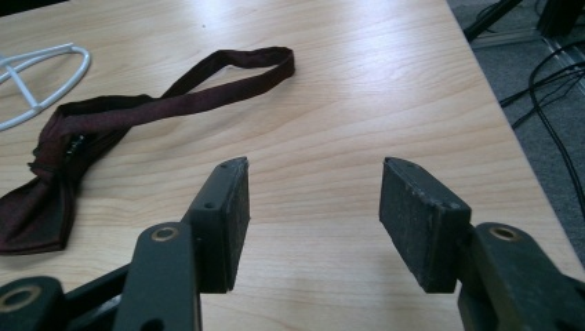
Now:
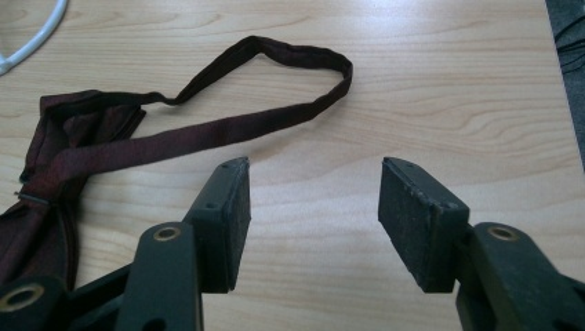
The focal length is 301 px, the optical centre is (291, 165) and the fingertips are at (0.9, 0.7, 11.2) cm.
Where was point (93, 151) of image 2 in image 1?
[88, 117]
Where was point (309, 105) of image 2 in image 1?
[259, 78]
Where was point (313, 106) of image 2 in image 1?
[264, 81]
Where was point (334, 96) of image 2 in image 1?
[281, 73]
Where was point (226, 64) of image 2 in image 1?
[202, 72]
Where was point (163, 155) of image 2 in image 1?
[142, 119]
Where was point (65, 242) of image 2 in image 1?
[63, 208]
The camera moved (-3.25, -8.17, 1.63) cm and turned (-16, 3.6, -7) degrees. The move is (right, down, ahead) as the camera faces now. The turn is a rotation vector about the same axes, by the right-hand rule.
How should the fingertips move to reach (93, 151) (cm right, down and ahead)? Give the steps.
Match in image 1: (88, 117)
Lens distortion: small
Without the rotation = (88, 117) rotated by (16, -3.6, 7) degrees = (49, -11)
Shift in y = -11 − 151 = -162 px
Pixels from centre = -11 − 165 = -176 px
Depth = (focal length × move down − pixels from centre × move ahead) ÷ shift = (301 × (-8.17) − (-176) × 1.63) ÷ (-162) = (-2459.17 − (-286.88)) ÷ (-162) = -2172.29 ÷ (-162) = 13.4 cm
Right of the camera = (x − centre x) × depth ÷ focal length = (93 − 291) × 13.4 ÷ 301 = -8.8 cm
Down from the camera = (y − centre y) × depth ÷ focal length = (151 − 165) × 13.4 ÷ 301 = -0.6 cm
From the fingertips = (right, down, depth) − fingertips = (-8.8, -0.6, 13.4) − (0.9, 0.7, 11.2) = (-9.7, -1.3, 2.2) cm
Between the fingers? no
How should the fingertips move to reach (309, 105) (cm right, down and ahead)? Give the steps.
Match in image 1: (259, 78)
Lens distortion: small
Without the rotation = (259, 78) rotated by (16, -3.6, 7) degrees = (252, -30)
Shift in y = -30 − 105 = -135 px
Pixels from centre = -30 − 165 = -195 px
Depth = (focal length × move down − pixels from centre × move ahead) ÷ shift = (301 × (-8.17) − (-195) × 1.63) ÷ (-135) = (-2459.17 − (-317.85)) ÷ (-135) = -2141.32 ÷ (-135) = 15.9 cm
Right of the camera = (x − centre x) × depth ÷ focal length = (309 − 291) × 15.9 ÷ 301 = 1.0 cm
Down from the camera = (y − centre y) × depth ÷ focal length = (105 − 165) × 15.9 ÷ 301 = -3.2 cm
From the fingertips = (right, down, depth) − fingertips = (1.0, -3.2, 15.9) − (0.9, 0.7, 11.2) = (0.1, -3.9, 4.7) cm
Between the fingers? no
